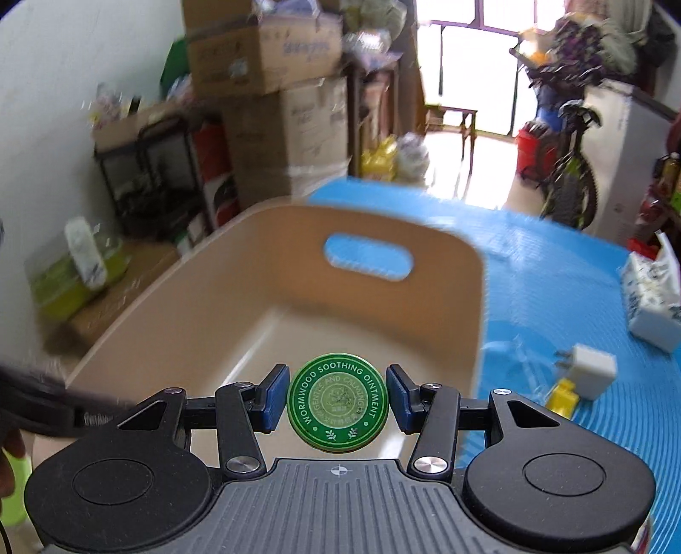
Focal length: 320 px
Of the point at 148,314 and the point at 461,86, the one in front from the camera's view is the point at 148,314.
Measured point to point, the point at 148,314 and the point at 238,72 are 0.760m apart.
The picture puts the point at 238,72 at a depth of 0.643m.
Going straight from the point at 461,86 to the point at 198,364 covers 3.174m.
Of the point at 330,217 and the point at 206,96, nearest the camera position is the point at 330,217.
